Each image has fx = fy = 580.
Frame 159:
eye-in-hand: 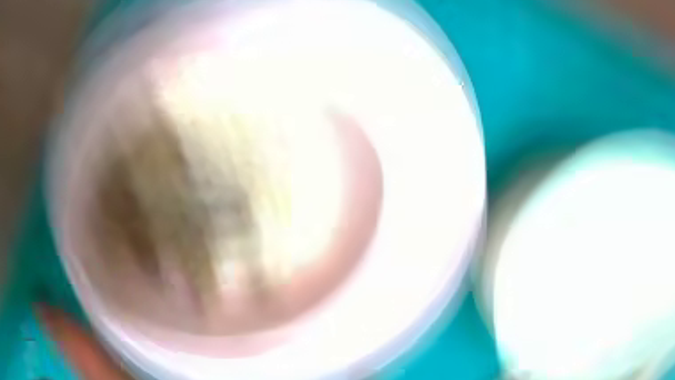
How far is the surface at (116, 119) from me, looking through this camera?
22.6 cm
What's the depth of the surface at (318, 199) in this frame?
26.3 cm
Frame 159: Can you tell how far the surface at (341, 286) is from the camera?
27.6 cm
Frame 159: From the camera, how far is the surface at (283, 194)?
25.8 cm
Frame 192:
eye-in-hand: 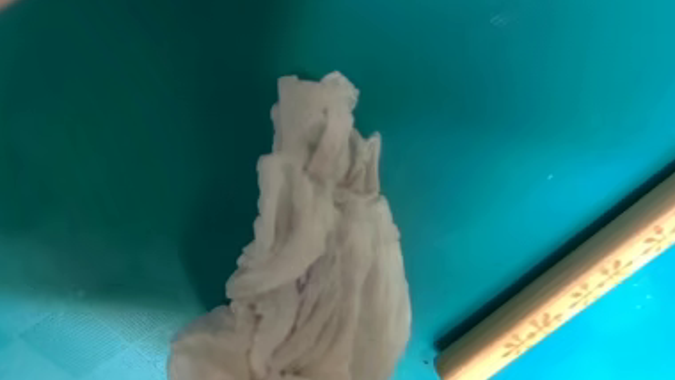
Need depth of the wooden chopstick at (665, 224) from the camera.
8.8 cm
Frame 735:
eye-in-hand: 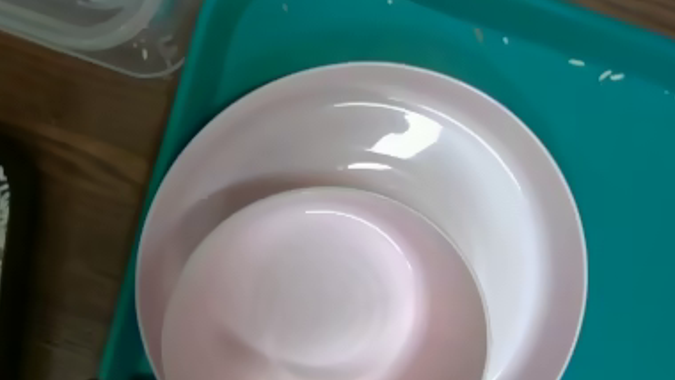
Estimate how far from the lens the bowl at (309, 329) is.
25.3 cm
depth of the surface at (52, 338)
25.0 cm
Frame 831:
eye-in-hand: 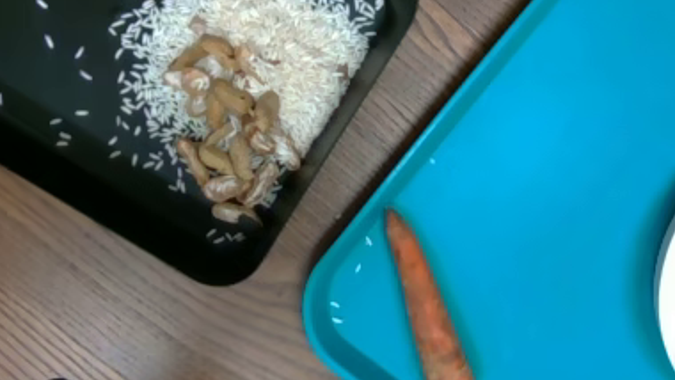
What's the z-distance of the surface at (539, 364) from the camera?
34.6 cm
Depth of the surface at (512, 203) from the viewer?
33.0 cm
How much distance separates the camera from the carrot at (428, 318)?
31.6 cm
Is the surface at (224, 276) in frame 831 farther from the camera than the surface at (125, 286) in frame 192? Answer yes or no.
yes
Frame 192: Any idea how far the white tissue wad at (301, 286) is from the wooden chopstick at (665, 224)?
5.4 cm
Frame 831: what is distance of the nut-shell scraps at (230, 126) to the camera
30.3 cm
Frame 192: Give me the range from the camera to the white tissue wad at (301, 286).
8.0 cm
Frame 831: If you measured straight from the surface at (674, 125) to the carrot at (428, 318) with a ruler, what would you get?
17.0 cm
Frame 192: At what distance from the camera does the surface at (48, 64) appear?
6.8 cm
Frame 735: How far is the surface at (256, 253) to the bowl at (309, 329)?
4.2 cm
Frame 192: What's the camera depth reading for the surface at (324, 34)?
7.2 cm
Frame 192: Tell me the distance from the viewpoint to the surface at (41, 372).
9.1 cm
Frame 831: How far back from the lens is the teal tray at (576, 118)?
32.5 cm
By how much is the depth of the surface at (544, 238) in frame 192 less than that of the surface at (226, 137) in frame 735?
13.8 cm
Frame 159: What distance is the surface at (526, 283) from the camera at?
26.5 cm
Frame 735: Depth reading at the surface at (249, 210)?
23.5 cm
